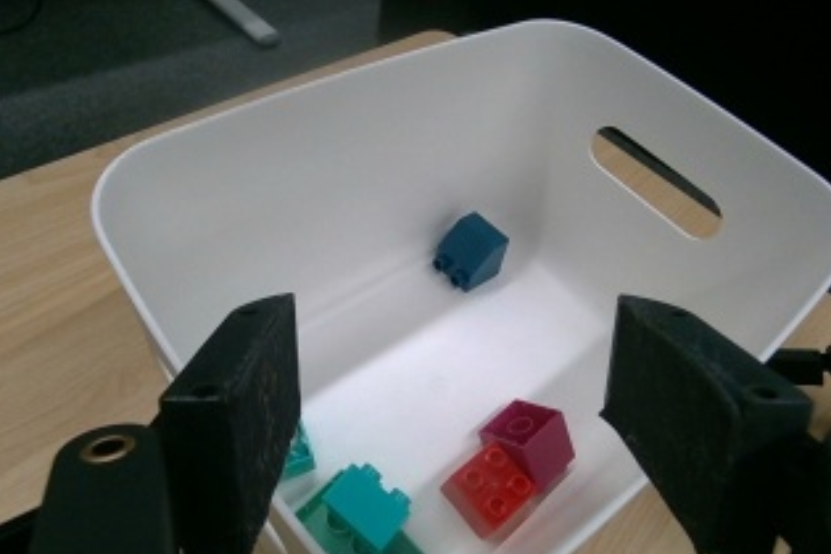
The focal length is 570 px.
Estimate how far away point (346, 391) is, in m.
0.308
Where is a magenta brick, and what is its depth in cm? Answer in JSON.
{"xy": [528, 431], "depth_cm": 28.4}
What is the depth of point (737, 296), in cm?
28.2
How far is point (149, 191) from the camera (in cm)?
20.0
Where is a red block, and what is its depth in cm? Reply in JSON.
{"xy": [489, 486], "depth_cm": 26.9}
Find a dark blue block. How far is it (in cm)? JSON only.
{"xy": [473, 244], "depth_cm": 34.9}
